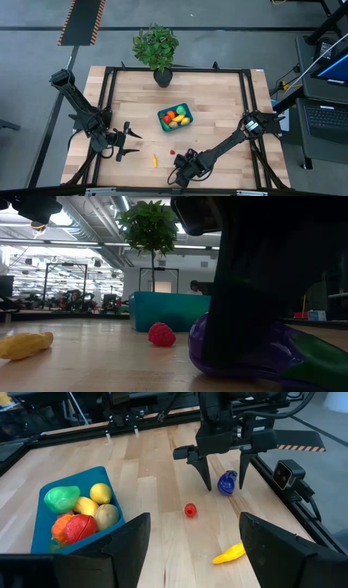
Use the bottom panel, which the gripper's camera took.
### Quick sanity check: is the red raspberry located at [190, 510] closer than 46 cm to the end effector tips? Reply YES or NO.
YES

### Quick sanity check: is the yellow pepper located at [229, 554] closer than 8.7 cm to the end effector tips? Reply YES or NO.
NO

